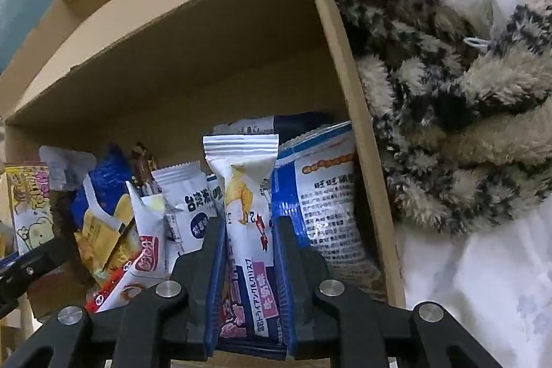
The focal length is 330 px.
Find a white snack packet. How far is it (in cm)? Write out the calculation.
Pixel: (190, 209)
Endpoints: (167, 213), (211, 198)
Size in the image = √((211 − 167)² + (213 − 198)²) = 46 px
Actual size ≈ 2.6 cm
Distance from the camera = focal length × actual size / size in the image = 330 × 2.6 / 46 = 18.7 cm
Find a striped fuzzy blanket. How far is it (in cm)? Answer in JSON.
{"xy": [507, 18], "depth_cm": 12.3}
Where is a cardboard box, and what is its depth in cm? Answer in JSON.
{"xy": [214, 20], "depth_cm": 16.9}
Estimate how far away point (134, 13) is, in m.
0.191
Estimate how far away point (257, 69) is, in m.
0.244
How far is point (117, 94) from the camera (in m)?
0.244
